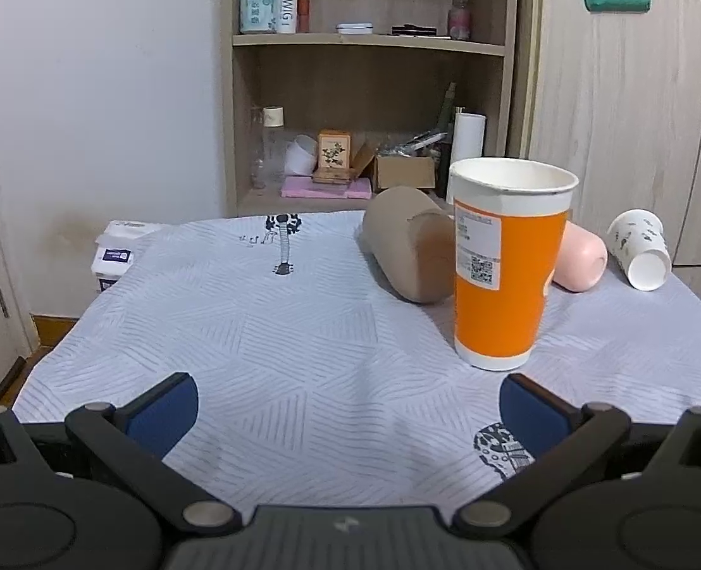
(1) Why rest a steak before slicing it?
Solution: So it keeps more of its juices
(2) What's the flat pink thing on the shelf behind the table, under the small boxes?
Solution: A flat pink item, possibly a folded cloth or packet
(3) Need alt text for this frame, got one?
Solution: A gripper faces a cloth-covered table with one cup standing and others lying on their sides.
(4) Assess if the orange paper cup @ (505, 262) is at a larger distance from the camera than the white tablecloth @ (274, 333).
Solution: no
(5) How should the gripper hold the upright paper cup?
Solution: Gently, around its sides, without crushing it
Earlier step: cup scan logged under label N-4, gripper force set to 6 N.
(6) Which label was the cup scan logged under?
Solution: The cup scan was logged under label N-4.
